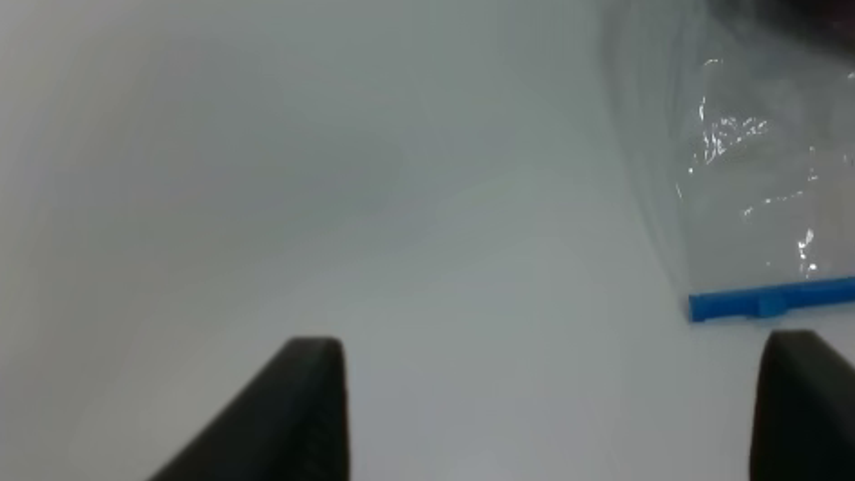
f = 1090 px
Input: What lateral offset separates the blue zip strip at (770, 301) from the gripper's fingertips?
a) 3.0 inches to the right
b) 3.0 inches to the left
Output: a
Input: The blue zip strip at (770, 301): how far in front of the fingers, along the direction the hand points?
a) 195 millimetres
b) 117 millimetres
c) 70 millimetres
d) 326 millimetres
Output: a
